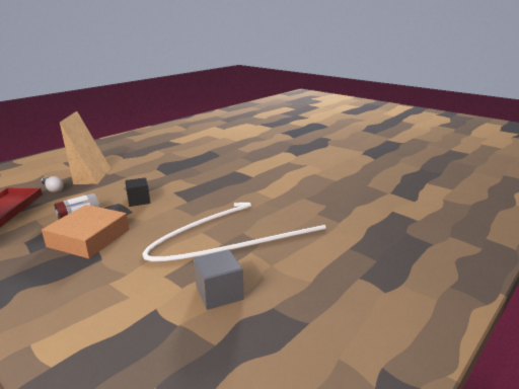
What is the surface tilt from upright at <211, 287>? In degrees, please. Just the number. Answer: 0
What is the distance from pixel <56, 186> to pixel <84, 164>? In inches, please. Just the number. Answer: 2
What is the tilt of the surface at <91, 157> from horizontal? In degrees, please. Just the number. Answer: 69
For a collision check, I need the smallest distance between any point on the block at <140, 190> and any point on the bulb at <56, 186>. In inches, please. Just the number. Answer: 4
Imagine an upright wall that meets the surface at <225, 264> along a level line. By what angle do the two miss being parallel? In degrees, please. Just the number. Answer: 90
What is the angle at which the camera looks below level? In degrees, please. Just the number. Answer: 25
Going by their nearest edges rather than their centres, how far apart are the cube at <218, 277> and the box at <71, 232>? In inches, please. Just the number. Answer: 5
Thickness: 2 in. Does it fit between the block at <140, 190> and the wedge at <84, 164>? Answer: Yes.
